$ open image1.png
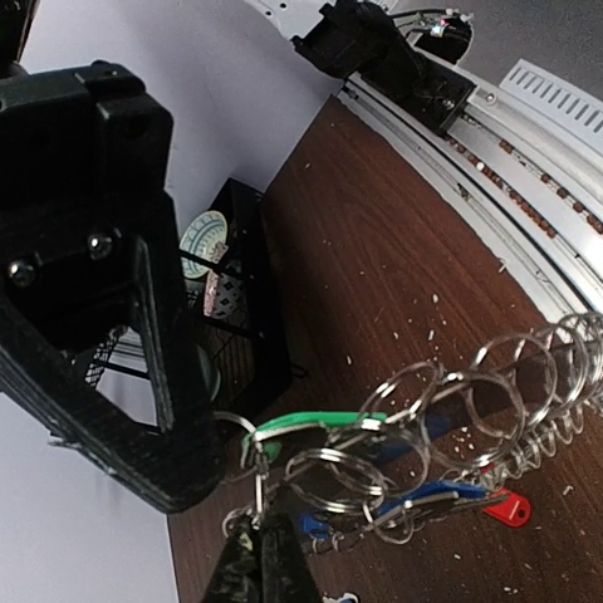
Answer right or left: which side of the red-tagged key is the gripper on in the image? left
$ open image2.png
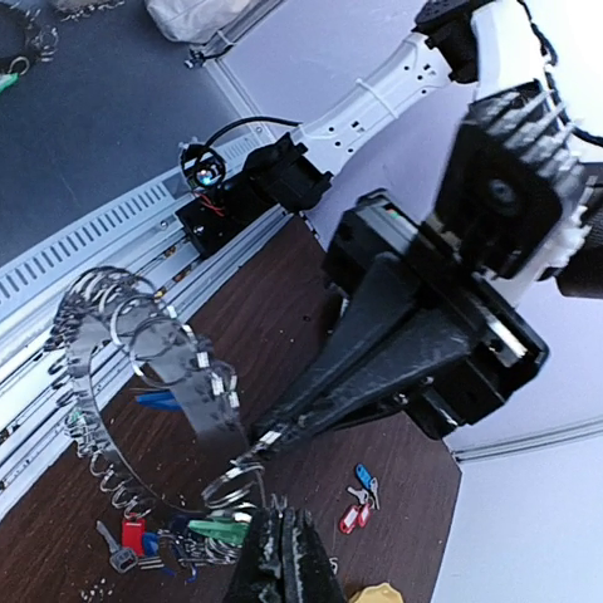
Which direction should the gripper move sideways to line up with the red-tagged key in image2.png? left
